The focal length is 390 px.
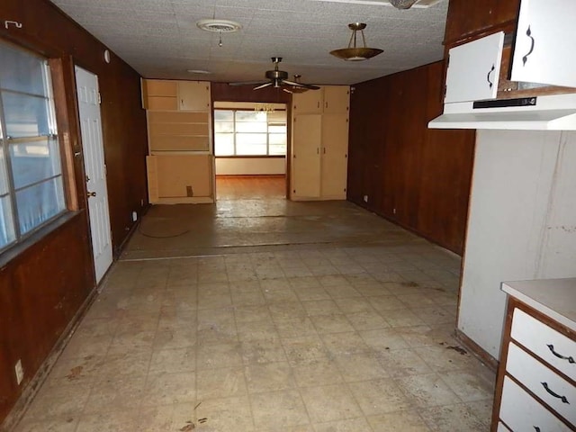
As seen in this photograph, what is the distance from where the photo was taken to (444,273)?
157 inches

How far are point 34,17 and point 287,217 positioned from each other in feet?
14.6

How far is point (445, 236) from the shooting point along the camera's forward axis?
4.79 meters

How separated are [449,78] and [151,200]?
20.5 feet

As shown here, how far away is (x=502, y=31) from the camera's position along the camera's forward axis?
1.83 metres

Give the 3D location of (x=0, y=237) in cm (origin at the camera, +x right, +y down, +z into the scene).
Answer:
(-146, 11, 200)

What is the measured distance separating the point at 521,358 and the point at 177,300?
2596 millimetres

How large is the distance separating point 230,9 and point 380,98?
4106mm

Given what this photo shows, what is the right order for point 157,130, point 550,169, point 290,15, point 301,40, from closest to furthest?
point 550,169, point 290,15, point 301,40, point 157,130

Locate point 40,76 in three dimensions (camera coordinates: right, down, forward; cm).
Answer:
(-167, -95, 266)

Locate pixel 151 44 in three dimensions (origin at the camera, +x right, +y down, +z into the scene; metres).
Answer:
(-1.40, -1.76, 4.04)

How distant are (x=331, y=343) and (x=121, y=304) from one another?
176 cm

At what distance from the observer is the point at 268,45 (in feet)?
13.0

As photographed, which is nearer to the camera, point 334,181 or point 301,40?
point 301,40

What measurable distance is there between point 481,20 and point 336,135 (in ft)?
18.9

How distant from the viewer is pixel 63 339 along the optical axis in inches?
103

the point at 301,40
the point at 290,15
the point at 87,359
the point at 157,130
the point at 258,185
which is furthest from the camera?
the point at 258,185

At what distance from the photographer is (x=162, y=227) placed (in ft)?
18.8

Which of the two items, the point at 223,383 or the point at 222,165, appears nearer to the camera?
the point at 223,383

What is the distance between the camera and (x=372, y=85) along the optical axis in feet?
21.9

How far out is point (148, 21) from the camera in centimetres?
313

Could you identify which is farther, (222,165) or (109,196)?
(222,165)

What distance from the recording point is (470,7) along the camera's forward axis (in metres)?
2.06
